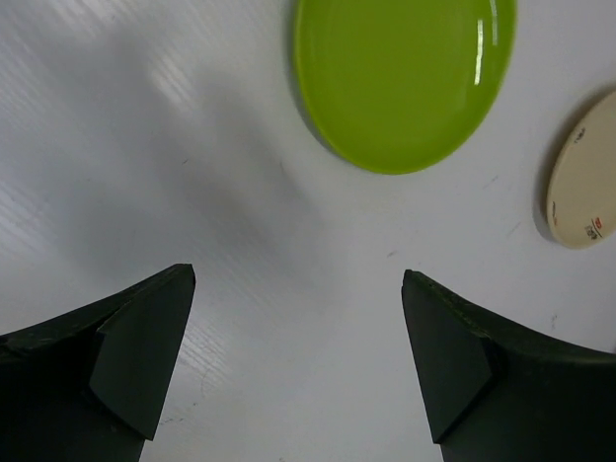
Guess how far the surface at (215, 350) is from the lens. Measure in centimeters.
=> Around 26 cm
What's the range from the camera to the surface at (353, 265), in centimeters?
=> Around 28 cm
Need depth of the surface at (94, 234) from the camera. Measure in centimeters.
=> Around 20 cm
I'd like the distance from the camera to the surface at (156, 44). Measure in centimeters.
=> Around 18 cm
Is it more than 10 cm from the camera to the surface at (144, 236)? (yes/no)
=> Yes
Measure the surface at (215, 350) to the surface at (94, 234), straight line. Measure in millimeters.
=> Around 112 mm
